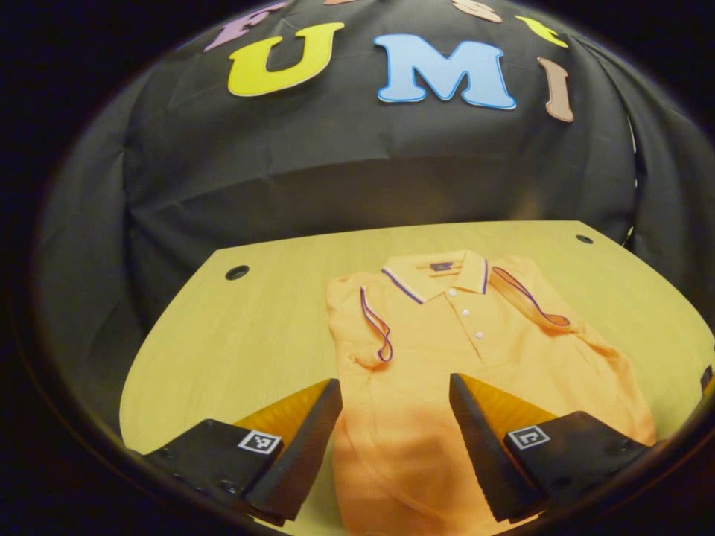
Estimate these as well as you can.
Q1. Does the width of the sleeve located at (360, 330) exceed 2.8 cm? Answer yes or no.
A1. Yes

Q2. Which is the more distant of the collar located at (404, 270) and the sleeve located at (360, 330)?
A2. The collar

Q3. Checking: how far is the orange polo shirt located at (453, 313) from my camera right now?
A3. About 11.7 in

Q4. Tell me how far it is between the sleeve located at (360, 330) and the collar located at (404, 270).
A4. About 5.9 in

